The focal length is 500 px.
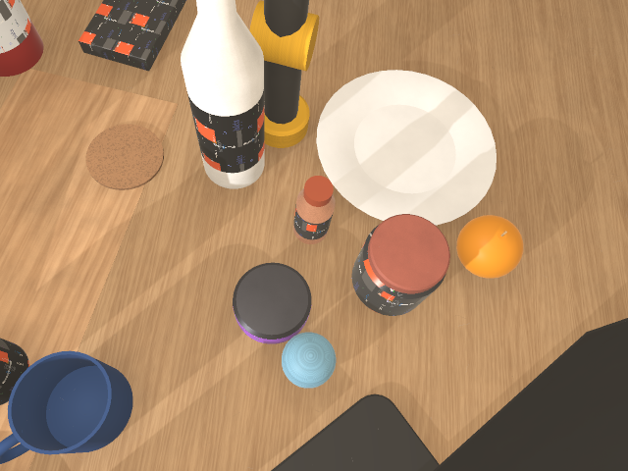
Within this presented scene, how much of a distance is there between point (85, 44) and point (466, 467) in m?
0.660

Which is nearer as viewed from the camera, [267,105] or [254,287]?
[254,287]

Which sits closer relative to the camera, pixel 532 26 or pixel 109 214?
pixel 109 214

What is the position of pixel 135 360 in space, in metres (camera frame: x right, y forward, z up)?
(-0.189, 0.530, -0.133)

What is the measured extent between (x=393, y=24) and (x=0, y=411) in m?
0.701

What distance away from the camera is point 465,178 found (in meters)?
0.641

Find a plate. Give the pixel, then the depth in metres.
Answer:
(406,146), 0.659 metres

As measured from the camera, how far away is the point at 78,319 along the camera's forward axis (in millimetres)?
541

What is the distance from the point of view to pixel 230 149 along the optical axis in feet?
1.753

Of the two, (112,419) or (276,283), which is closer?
(112,419)

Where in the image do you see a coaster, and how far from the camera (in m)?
(125, 157), 0.616 m

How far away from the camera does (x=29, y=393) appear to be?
464mm

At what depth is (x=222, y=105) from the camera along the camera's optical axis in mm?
464

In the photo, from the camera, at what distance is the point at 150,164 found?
61.5 cm

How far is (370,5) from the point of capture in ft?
2.479

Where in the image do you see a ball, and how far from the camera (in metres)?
(308, 360), 0.491 metres

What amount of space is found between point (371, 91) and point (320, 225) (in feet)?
0.782

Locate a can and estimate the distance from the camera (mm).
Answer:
(272, 302), 531 mm

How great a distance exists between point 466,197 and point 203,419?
404 millimetres

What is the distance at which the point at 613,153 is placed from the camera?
0.690 meters

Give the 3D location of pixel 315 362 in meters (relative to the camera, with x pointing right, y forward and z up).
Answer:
(0.001, 0.491, -0.125)
